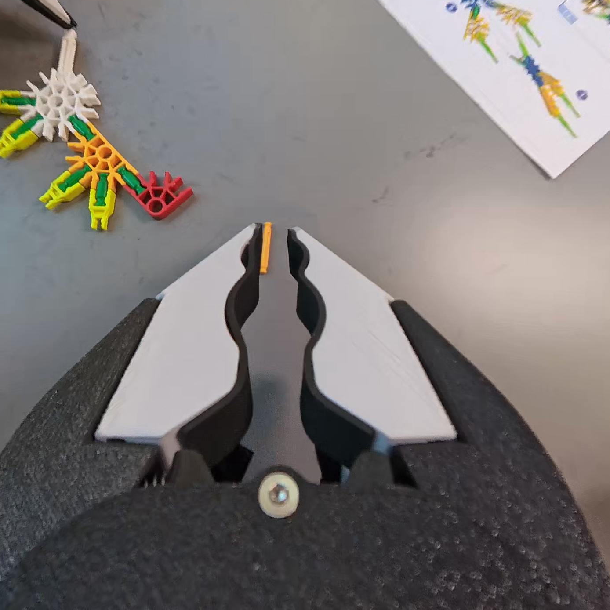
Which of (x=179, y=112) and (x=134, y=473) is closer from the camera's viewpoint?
(x=134, y=473)

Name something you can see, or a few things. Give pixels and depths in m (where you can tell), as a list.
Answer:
- short orange rod [266, 247]
- assembly [100, 157]: 0.160 m

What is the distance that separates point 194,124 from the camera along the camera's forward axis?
174 millimetres

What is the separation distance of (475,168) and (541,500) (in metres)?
0.177

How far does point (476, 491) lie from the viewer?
62 millimetres

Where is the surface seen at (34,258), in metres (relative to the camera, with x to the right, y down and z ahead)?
(-0.130, -0.023, 0.159)

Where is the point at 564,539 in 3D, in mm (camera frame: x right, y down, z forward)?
(37, 33, 58)

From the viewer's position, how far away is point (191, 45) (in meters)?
0.177

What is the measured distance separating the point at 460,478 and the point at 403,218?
145mm

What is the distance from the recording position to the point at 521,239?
19.2 cm

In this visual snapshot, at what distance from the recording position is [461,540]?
2.08 inches

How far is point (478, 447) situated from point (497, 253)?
0.150m

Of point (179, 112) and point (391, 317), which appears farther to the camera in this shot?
point (179, 112)

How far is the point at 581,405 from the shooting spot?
0.188 meters

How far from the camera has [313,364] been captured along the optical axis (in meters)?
0.079

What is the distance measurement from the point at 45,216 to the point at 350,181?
154 mm

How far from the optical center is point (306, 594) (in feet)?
0.154
